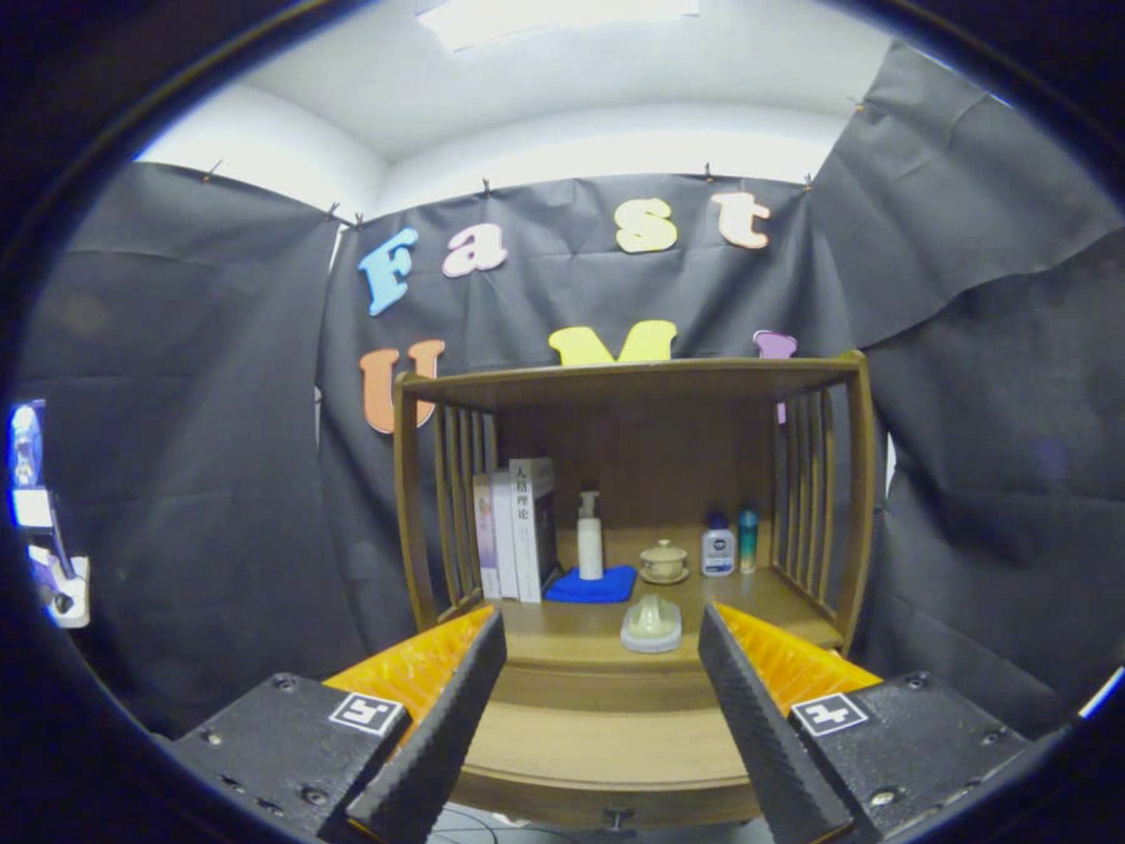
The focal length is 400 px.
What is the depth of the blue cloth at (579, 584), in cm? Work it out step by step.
Physical size ≈ 13.6 cm
Opposite edges: (551, 584), (632, 584)
Apparent size = 632 − 551 = 81 px
Distance from the camera = focal length × physical size ÷ apparent size = 400 × 13.6 ÷ 81 = 67.2 cm
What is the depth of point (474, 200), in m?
1.119
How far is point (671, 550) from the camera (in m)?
0.696
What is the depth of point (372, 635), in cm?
104.3
